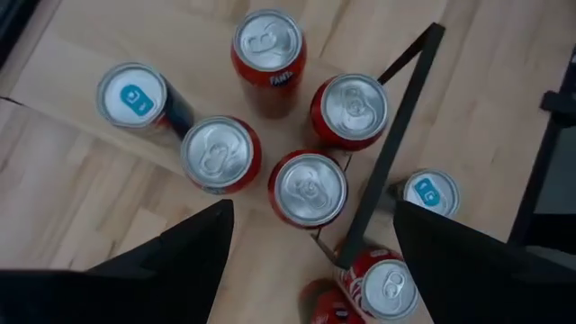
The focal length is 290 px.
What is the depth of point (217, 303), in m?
0.371
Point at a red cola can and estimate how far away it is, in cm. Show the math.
Position in the image: (307, 181)
Edge pixels: (308, 150), (308, 228)
Size in the image = 228 − 150 = 78 px
True size ≈ 5.9 cm
Depth = focal length × true size ÷ size in the image = 290 × 5.9 ÷ 78 = 21.9 cm
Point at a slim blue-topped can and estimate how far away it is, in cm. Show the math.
Position in the image: (140, 103)
Edge pixels: (134, 132), (158, 72)
Size in the image = √((158 − 134)² + (132 − 72)²) = 65 px
True size ≈ 4.9 cm
Depth = focal length × true size ÷ size in the image = 290 × 4.9 ÷ 65 = 21.9 cm
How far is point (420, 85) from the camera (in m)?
0.217
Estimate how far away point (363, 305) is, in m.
0.265
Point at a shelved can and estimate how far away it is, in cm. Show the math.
Position in the image: (268, 41)
Edge pixels: (233, 63), (305, 63)
Size in the image = 305 − 233 = 72 px
True size ≈ 5.9 cm
Depth = focal length × true size ÷ size in the image = 290 × 5.9 ÷ 72 = 23.8 cm
